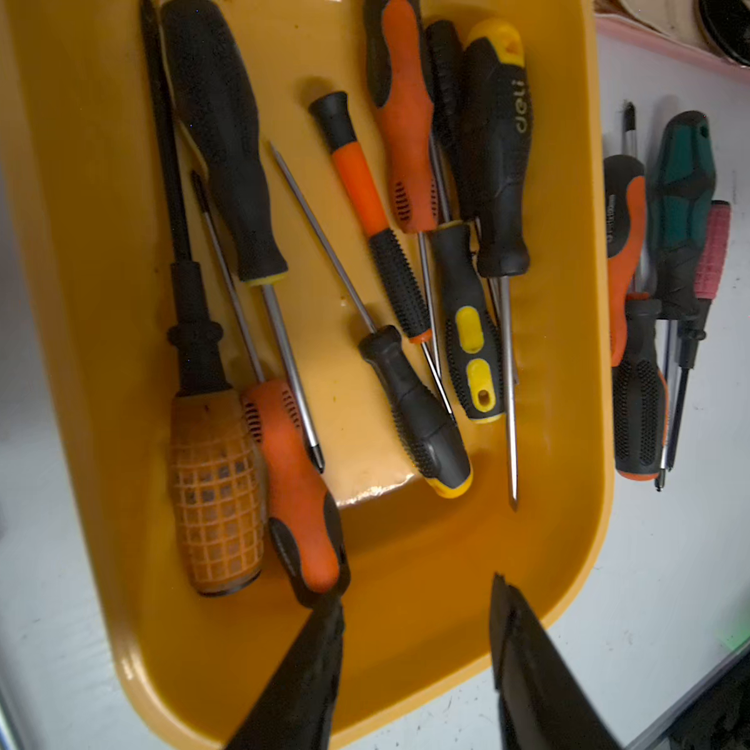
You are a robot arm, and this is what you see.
**Question:** Work out how far left or right the smaller screwdriver at (330, 107) is from the claw. Reply in plain English.
**Answer:** Close to 3.2 cm left.

**Question:** Compute the up-down displacement of the smaller screwdriver at (330, 107) from the gripper's pointing axis in the end effector's frame. Reply in plain English.
**Answer:** You need 9.8 cm up.

**Question:** Is the smaller screwdriver at (330, 107) beyond where the jaws end up after a 20 cm advance along their pointing direction?
**Answer:** No

